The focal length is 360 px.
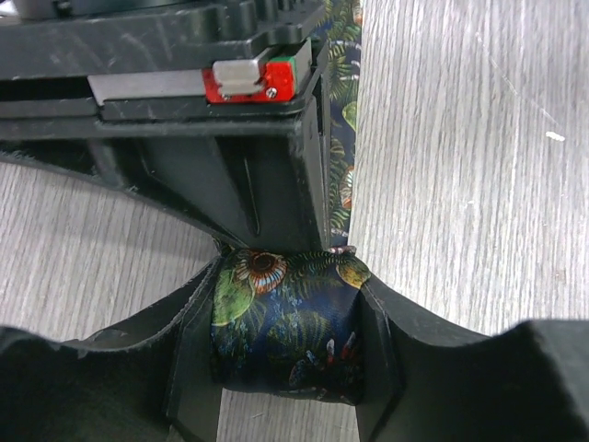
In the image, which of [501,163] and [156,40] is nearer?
[156,40]

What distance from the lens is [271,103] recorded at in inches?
2.99

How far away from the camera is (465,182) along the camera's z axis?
0.535 feet

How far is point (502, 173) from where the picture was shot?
6.47 inches

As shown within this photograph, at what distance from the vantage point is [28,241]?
0.499 ft

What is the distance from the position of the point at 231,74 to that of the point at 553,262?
16.2cm

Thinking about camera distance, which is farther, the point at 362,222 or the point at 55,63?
the point at 362,222

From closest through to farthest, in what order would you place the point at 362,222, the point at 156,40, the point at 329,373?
the point at 156,40
the point at 329,373
the point at 362,222

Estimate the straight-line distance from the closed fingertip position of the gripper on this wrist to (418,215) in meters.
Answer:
0.063

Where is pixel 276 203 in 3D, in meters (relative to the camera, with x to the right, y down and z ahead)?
(-0.006, -0.006, 0.108)

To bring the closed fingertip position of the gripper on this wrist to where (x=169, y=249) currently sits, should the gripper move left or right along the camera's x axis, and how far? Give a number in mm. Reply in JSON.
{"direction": "left", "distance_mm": 50}

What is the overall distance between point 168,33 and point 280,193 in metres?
0.051

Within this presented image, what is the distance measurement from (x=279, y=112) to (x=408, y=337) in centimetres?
5.2

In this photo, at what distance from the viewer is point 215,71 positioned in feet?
0.225

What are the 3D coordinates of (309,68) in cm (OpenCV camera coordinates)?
(0.4, -3.8, 9.0)

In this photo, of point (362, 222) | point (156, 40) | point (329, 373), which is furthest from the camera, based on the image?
point (362, 222)

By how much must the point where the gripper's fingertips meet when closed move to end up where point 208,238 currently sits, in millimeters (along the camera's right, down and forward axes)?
(-34, -12, 5)

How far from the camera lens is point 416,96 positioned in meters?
0.169

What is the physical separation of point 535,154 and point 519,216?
0.103 feet

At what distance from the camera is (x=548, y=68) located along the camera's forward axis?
0.569ft

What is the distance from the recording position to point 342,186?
0.485ft

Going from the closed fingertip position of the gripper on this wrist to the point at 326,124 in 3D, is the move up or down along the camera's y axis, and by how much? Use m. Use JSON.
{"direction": "up", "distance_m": 0.052}

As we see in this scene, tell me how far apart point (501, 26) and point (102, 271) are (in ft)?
0.717

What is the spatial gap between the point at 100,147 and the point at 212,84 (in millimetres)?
45

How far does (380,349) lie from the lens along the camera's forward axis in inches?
3.19

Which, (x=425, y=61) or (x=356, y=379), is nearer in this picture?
(x=356, y=379)

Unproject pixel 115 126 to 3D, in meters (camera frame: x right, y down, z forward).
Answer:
(-0.042, -0.023, 0.084)
